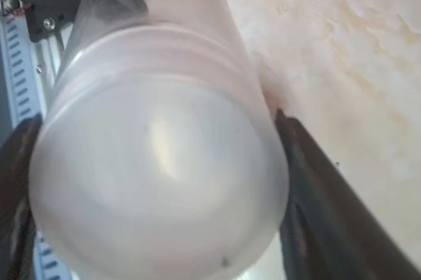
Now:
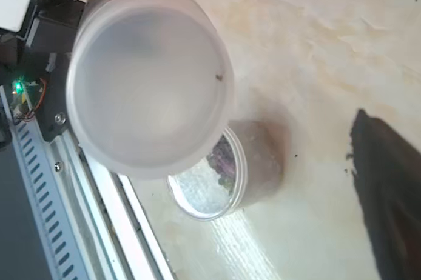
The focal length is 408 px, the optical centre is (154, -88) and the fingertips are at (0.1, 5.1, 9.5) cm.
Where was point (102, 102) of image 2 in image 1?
[86, 194]
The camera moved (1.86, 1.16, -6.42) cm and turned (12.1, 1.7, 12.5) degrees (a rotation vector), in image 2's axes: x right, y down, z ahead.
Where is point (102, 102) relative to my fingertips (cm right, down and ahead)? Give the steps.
Match in image 1: (86, 194)
Lens distortion: small
Corrected for the turn = (86, 194) rotated by (-12.1, -1.7, -12.5) degrees = (145, 359)
Shift in y = 359 - 102 = 257 px
Pixels from centre = 359 - (-88) = 447 px
Depth = (focal length × move down - pixels from centre × move ahead) / shift = (408 × 1.16 - 447 × (-6.42)) / 257 = (473.28 - (-2869.74)) / 257 = 3343.02 / 257 = 13.0 cm
Right of the camera ≈ -1.7 cm
Down from the camera ≈ 5.7 cm
Offset = (right, down, depth) - fingertips = (-1.7, 5.7, 13.0) - (0.1, 5.1, 9.5) = (-1.8, 0.6, 3.5) cm
Between the fingers? no
